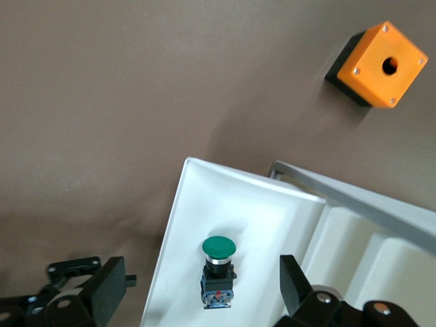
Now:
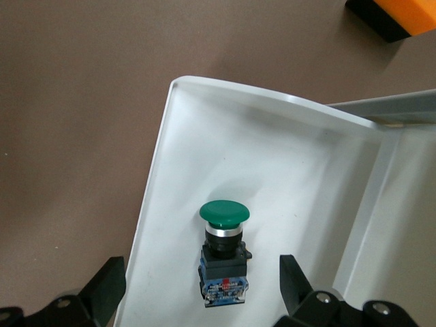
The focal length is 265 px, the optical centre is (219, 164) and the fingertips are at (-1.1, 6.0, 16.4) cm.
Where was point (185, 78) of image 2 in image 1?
[195, 160]
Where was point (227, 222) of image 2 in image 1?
[220, 255]
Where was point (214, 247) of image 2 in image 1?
[210, 270]
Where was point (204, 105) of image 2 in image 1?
[208, 174]
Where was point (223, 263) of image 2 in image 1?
[217, 281]
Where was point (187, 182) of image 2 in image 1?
[195, 224]
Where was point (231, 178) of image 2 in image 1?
[226, 220]
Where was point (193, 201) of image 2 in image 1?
[198, 236]
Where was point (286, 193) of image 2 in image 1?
[264, 232]
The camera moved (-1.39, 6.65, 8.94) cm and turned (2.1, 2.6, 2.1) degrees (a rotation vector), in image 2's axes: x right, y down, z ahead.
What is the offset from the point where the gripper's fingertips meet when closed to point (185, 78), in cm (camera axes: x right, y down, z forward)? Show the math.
Match in image 1: (195, 160)
Lens distortion: small
Corrected for the turn = (195, 160) rotated by (-2.1, -2.6, -2.1) degrees = (183, 171)
Shift in y = 171 - 78 = 93 px
Pixels from centre = 171 - 164 = 7 px
Depth = (focal length * move down - pixels from centre * move ahead) / shift = (265 * 6.65 - 7 * 8.94) / 93 = (1762.25 - 62.58) / 93 = 1699.67 / 93 = 18.3 cm
Right of the camera = (x - centre x) * depth / focal length = (185 - 219) * 18.3 / 265 = -2.3 cm
Down from the camera = (y - centre y) * depth / focal length = (78 - 164) * 18.3 / 265 = -5.9 cm
Offset = (right, down, depth) - fingertips = (-2.3, -5.9, 18.3) - (-1.1, 6.0, 16.4) = (-1.2, -11.9, 1.9) cm
Is that point where the fingertips would close? no
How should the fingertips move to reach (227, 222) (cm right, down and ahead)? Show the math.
Match in image 1: (220, 255)
Lens distortion: small
Corrected for the turn = (220, 255) rotated by (-2.1, -2.6, -2.1) degrees = (211, 266)
Shift in y = 266 - 222 = 44 px
Pixels from centre = 266 - 164 = 102 px
Depth = (focal length * move down - pixels from centre * move ahead) / shift = (265 * 6.65 - 102 * 8.94) / 44 = (1762.25 - 911.88) / 44 = 850.37 / 44 = 19.3 cm
Right of the camera = (x - centre x) * depth / focal length = (227 - 219) * 19.3 / 265 = 0.6 cm
Down from the camera = (y - centre y) * depth / focal length = (222 - 164) * 19.3 / 265 = 4.2 cm
Offset = (right, down, depth) - fingertips = (0.6, 4.2, 19.3) - (-1.1, 6.0, 16.4) = (1.7, -1.8, 2.9) cm
Is that point where the fingertips would close? no
